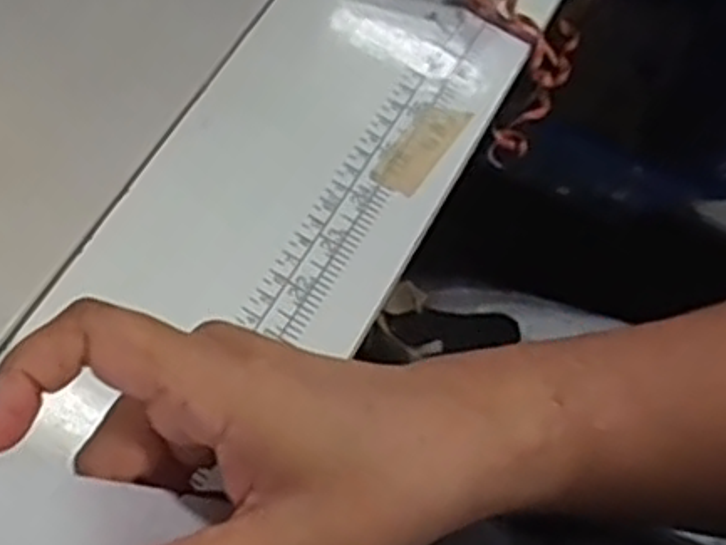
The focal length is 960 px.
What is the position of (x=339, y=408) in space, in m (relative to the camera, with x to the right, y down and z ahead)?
(-0.008, 0.036, 0.256)

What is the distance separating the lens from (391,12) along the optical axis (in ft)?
1.455

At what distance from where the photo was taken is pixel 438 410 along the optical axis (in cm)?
27.7

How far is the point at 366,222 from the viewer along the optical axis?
1.276 ft

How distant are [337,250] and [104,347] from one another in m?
0.152

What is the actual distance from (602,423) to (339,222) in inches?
5.18

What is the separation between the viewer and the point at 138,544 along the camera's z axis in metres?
0.253

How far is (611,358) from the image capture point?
0.322 meters

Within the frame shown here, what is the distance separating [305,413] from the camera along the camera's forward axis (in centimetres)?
25.0

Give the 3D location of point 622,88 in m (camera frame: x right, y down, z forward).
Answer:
(0.253, -0.187, 1.091)

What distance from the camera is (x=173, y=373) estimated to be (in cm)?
23.9

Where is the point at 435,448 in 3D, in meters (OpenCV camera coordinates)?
(0.017, 0.048, 0.266)

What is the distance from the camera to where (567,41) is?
1.820 feet

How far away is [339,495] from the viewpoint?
24.8 centimetres
